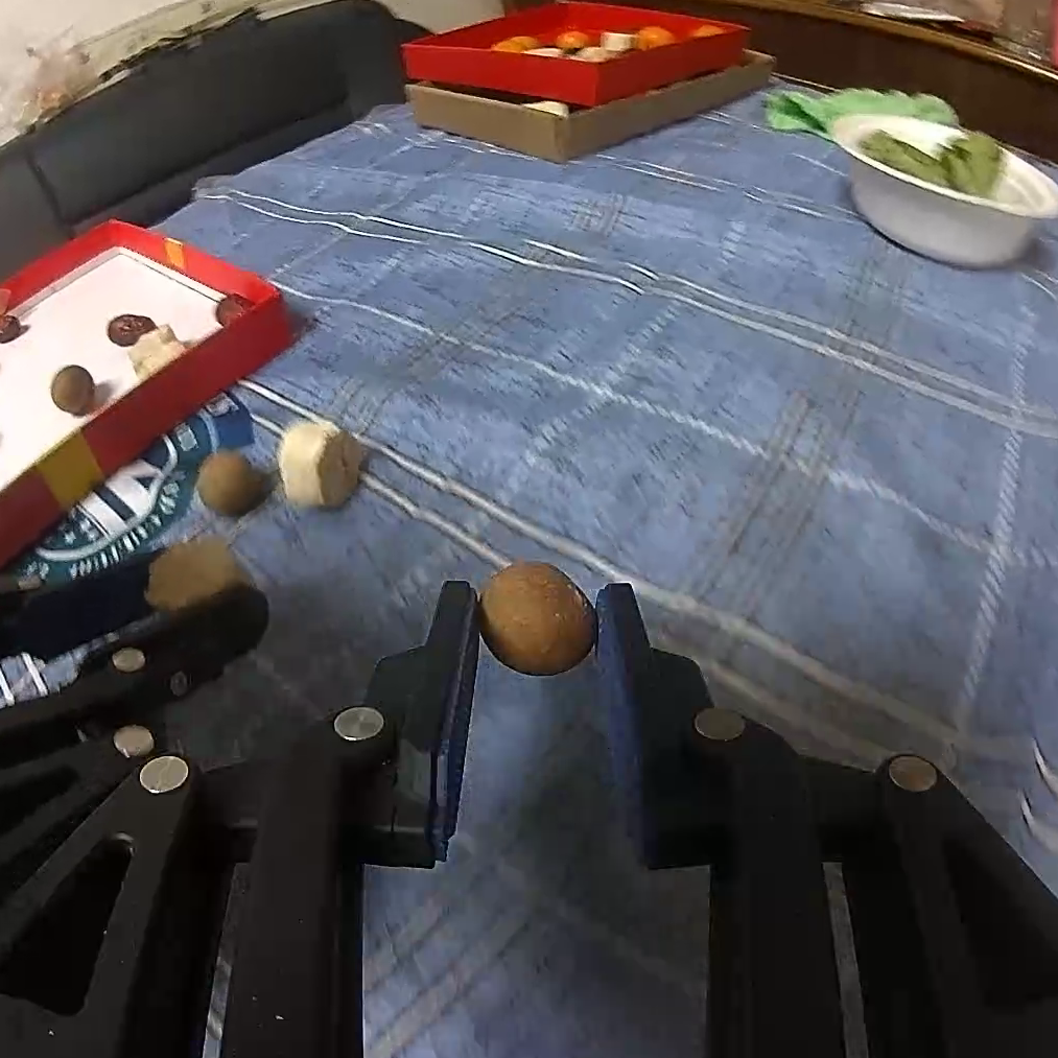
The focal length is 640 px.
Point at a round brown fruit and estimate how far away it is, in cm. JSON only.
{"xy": [532, 611], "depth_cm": 10.8}
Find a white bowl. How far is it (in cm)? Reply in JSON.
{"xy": [961, 230], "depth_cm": 26.8}
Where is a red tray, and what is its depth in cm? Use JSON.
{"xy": [450, 60], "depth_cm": 48.5}
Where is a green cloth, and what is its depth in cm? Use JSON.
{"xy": [793, 112], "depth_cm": 45.8}
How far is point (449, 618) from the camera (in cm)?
10.3
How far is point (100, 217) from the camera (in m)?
0.97
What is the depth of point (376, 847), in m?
0.06
